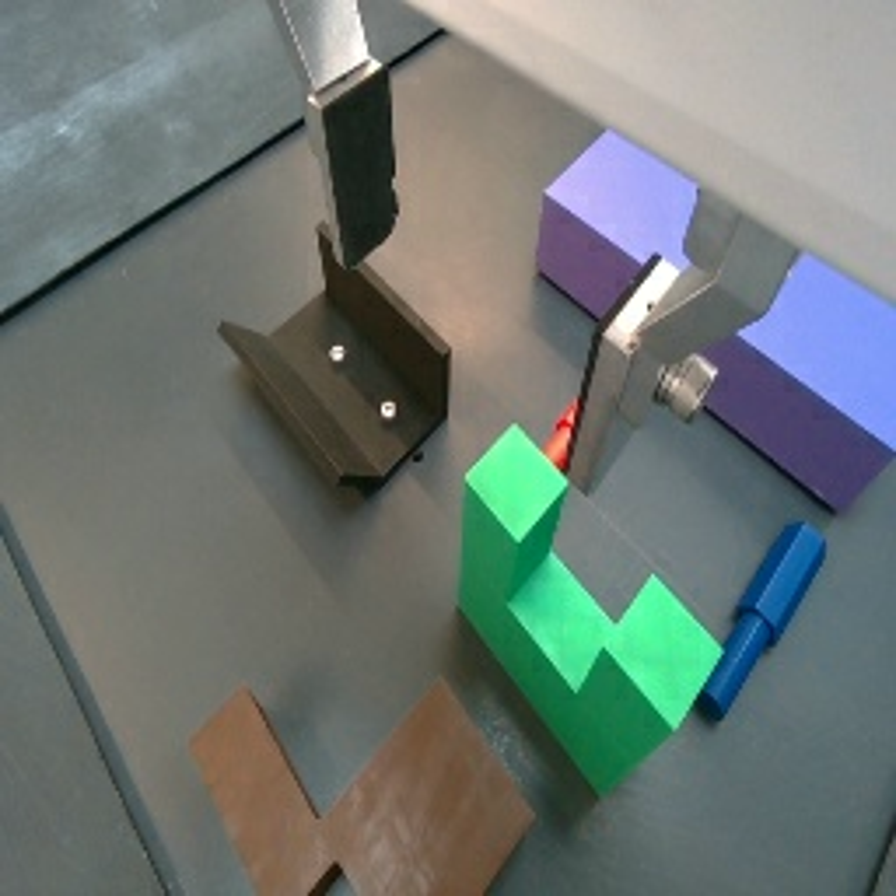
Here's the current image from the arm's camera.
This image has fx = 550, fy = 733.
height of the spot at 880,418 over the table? approx. 5.4 centimeters
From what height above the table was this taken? approx. 28.5 centimeters
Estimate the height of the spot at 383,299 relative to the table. approx. 4.5 centimeters
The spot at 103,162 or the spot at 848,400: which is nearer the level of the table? the spot at 103,162
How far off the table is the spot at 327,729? approx. 0.0 centimeters
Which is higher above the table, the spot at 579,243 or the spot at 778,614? the spot at 579,243
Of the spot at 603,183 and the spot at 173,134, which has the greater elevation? the spot at 603,183
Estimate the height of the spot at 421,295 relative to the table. approx. 0.0 centimeters
